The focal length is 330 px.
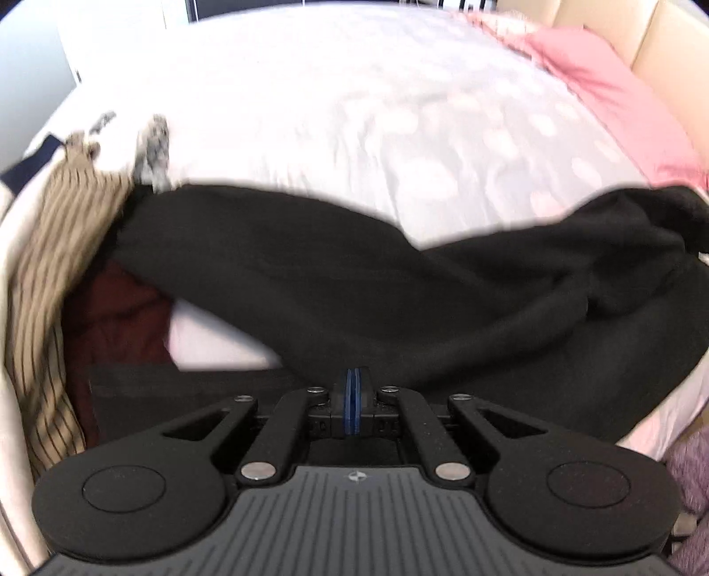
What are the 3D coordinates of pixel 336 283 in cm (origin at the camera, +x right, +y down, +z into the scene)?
(-1.7, -0.9, 27.1)

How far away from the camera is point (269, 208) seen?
294 mm

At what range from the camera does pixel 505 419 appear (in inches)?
3.21

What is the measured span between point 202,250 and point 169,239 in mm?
41

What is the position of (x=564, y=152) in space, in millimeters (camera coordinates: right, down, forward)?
(387, -265, 484)

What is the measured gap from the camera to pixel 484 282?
274 millimetres

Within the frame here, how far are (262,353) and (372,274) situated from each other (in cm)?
11.4

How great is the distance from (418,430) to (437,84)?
26.80 inches

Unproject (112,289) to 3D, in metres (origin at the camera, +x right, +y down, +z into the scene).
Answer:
(-0.229, -0.005, 0.249)

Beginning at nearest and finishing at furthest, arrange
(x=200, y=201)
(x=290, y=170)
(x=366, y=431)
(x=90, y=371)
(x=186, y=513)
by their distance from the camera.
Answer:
(x=186, y=513) → (x=366, y=431) → (x=90, y=371) → (x=200, y=201) → (x=290, y=170)

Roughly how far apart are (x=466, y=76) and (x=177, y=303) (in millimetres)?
735

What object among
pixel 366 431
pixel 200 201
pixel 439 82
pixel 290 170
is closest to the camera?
pixel 366 431

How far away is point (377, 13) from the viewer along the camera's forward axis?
2.976 feet

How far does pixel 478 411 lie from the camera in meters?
0.087

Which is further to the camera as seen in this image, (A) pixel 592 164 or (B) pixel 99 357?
(A) pixel 592 164

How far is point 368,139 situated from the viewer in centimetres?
43.1

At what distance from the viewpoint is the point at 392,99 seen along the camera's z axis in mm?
504

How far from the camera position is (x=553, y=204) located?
0.402 m

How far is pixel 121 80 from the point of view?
614mm

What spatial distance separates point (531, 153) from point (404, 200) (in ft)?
0.921

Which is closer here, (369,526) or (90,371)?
(369,526)

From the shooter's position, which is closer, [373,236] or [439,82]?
[373,236]

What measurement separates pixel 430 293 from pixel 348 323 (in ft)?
0.238
